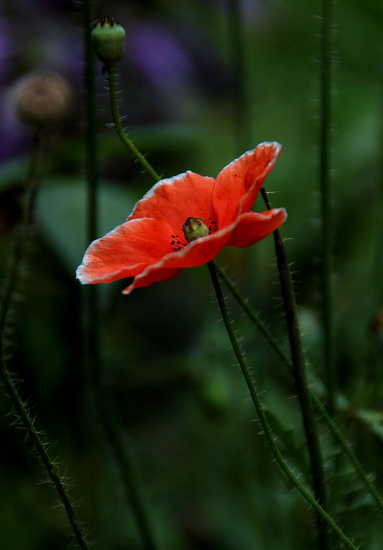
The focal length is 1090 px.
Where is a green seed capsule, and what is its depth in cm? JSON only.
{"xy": [108, 40], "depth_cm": 30.2}
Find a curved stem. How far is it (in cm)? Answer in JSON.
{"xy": [92, 299], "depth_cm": 41.2}
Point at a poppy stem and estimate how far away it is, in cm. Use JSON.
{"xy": [301, 376], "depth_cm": 30.0}
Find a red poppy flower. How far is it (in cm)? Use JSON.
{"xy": [186, 224], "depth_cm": 30.7}
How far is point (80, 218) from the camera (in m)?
0.521
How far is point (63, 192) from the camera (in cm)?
54.1
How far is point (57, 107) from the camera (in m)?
0.434
